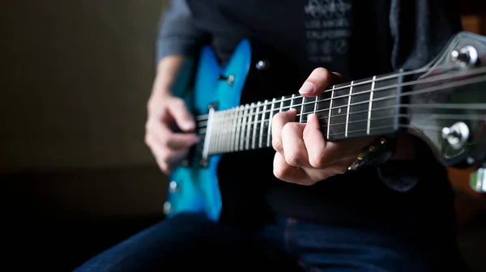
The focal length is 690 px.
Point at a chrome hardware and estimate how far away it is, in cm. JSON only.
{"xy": [456, 134], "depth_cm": 51.7}
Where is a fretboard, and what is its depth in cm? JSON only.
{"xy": [328, 108], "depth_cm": 61.3}
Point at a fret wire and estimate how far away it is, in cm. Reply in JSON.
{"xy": [370, 105], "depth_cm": 57.0}
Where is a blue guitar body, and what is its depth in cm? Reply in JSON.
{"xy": [203, 95], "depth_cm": 98.0}
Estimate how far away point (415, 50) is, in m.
0.691
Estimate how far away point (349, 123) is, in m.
0.590
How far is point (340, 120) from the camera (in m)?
0.599
